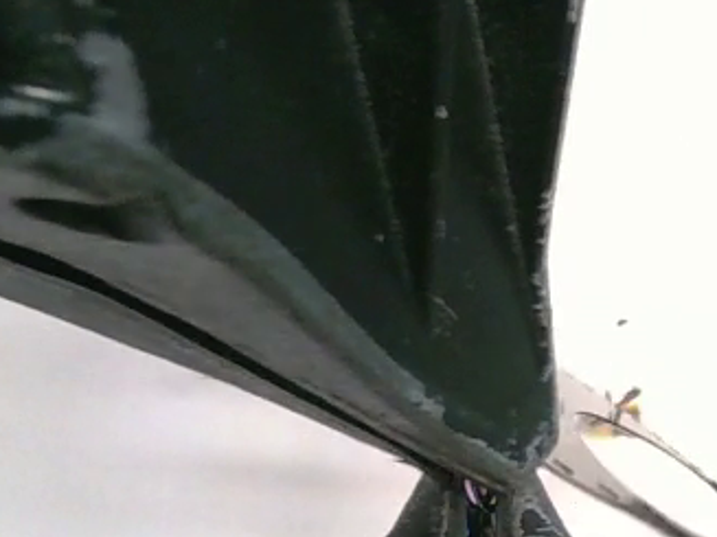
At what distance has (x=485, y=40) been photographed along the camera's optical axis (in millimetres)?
105

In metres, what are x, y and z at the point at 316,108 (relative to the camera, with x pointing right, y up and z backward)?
(-0.003, 0.014, -0.084)

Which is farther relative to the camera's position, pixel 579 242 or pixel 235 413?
pixel 235 413

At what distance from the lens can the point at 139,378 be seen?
19.22 inches

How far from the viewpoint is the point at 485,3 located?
0.337 ft

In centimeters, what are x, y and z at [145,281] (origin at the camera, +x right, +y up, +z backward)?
(-1.6, -0.1, -7.6)

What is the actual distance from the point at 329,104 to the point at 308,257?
1.5cm

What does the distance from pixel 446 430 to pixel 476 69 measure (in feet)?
0.13

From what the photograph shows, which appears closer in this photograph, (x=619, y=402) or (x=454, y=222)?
(x=454, y=222)

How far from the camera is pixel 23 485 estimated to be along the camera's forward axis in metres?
0.50

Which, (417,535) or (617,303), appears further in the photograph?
(617,303)

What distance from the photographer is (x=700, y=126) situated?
407 mm

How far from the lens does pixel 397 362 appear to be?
9.6 cm

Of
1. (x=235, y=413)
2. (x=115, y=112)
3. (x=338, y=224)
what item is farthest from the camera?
(x=235, y=413)

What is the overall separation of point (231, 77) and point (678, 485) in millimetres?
357

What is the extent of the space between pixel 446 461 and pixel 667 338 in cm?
30.7

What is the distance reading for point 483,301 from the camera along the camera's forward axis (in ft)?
0.36

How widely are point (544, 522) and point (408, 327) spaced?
32 mm

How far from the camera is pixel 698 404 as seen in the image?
384 millimetres

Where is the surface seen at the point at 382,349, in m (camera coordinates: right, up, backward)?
(0.003, -0.008, -0.093)

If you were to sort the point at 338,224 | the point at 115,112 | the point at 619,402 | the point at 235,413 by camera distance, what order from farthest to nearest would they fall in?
1. the point at 235,413
2. the point at 619,402
3. the point at 338,224
4. the point at 115,112

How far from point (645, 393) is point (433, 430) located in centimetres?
31.3

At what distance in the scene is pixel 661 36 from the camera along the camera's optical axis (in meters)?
0.42
